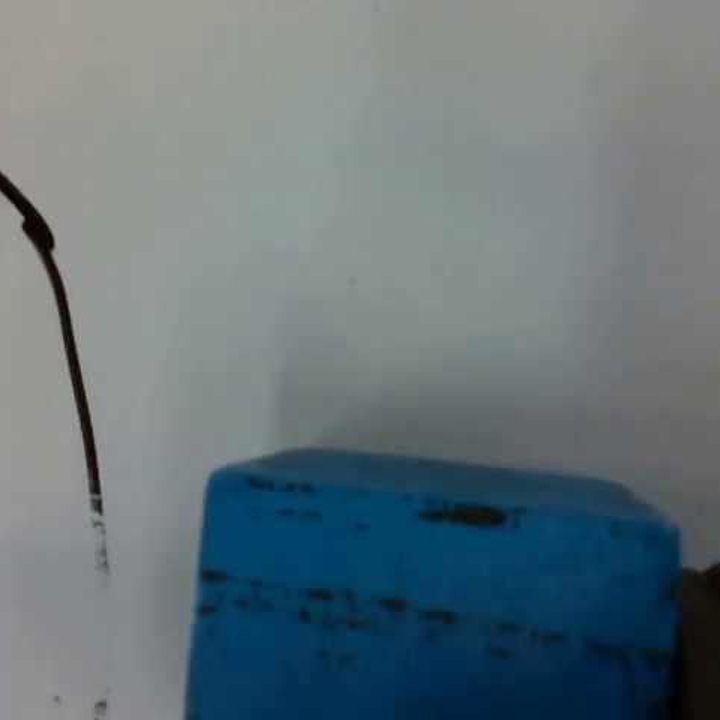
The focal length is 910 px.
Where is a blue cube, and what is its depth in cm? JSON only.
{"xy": [437, 593], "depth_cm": 9.9}
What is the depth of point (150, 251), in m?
0.157
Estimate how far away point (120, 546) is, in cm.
15.5
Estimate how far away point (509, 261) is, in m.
0.147
